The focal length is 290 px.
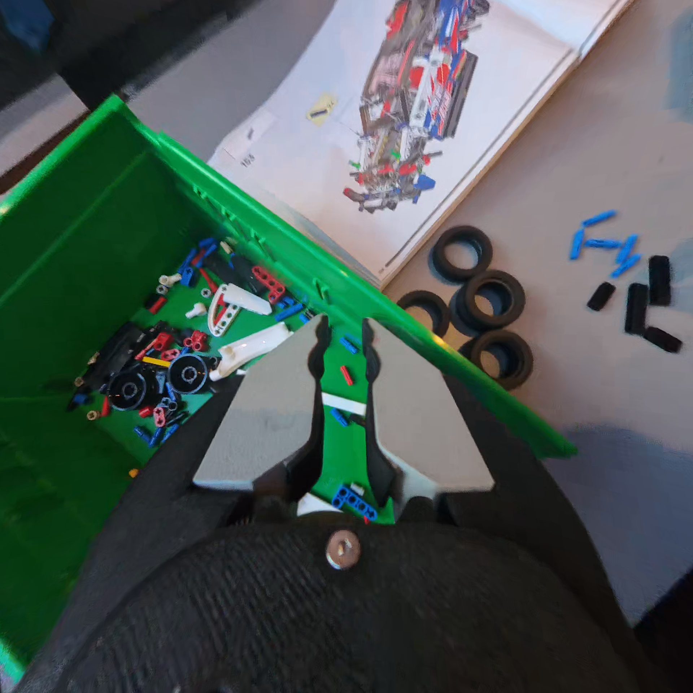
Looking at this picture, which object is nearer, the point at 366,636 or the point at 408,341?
the point at 366,636

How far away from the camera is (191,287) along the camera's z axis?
0.794ft

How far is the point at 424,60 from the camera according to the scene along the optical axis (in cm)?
23.3

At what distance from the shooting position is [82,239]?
0.590 feet

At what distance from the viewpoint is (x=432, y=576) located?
47 mm

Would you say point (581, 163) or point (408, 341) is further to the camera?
point (581, 163)

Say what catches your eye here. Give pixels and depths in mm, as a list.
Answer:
- green bin (112, 232): 191 mm
- white bar (343, 404): 213 mm
- small red pin (346, 375): 219 mm

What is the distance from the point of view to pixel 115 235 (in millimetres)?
193

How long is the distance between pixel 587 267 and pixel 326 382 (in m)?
0.224

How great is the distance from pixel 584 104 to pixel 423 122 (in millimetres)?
145

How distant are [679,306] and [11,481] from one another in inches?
17.97

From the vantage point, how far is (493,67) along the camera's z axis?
0.726ft

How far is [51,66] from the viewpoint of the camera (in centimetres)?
27.9

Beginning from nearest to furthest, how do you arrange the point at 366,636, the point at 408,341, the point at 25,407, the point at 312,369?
1. the point at 366,636
2. the point at 312,369
3. the point at 408,341
4. the point at 25,407

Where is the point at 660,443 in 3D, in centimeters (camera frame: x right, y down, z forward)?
(22.3, 6.9, 20.6)

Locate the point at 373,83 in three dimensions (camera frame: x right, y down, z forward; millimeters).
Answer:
(23, -220, 243)

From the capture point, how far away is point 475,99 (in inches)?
8.83

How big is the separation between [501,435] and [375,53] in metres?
0.316
